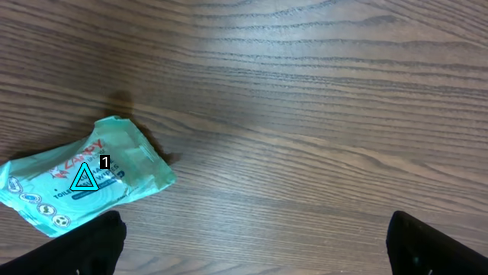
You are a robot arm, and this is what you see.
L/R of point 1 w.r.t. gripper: left
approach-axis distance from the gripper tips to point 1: 8 centimetres
